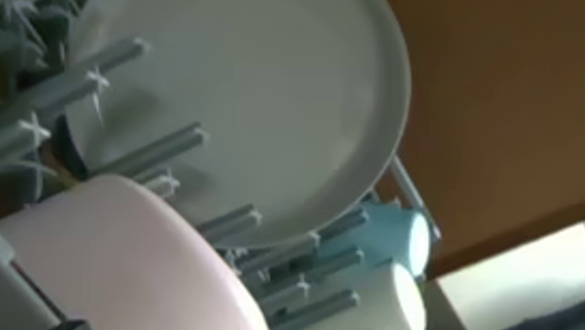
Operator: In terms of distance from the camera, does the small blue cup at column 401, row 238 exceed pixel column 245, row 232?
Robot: Yes.
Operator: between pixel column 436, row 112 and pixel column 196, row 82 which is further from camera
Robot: Pixel column 436, row 112.
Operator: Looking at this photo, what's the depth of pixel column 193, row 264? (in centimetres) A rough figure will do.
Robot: 24 cm.
